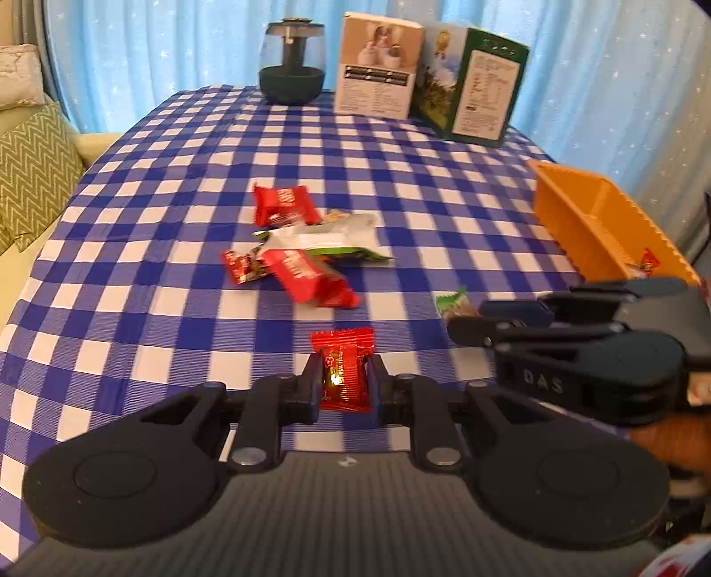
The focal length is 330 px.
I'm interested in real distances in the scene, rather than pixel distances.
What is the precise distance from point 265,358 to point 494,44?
1.700ft

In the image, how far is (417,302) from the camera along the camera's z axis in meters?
0.256

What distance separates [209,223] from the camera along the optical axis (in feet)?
0.947

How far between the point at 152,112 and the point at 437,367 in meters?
0.627

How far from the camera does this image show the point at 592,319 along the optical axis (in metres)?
0.152

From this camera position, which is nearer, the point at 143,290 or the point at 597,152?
the point at 143,290

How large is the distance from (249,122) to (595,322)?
504 mm

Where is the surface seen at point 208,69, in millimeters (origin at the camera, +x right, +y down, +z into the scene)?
(-397, -610, 752)

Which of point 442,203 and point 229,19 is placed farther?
point 229,19

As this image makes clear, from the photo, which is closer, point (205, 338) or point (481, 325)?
point (481, 325)

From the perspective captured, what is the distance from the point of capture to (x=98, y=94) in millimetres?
798

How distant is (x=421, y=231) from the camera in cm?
31.7

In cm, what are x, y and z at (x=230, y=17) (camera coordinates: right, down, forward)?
(-30.6, -69.5, 63.0)

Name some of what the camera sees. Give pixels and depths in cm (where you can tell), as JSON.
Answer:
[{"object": "small red candy", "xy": [343, 370], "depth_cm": 14.4}, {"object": "green box", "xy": [481, 87], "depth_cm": 42.5}, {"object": "white box", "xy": [378, 64], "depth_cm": 46.4}, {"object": "orange bin", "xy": [599, 226]}, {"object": "dark glass jar", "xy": [291, 66]}]

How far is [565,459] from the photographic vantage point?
5.1cm

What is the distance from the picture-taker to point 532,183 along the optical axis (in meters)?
0.437

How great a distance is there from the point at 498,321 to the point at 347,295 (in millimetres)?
113

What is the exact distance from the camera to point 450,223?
0.334 metres
